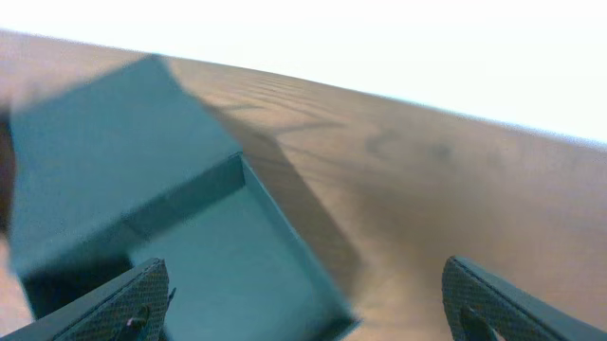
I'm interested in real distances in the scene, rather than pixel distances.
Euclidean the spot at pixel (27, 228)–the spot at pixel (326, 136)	31.2 cm.
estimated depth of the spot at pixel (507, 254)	35.7 cm.
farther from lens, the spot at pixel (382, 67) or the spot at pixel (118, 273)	The spot at pixel (382, 67).
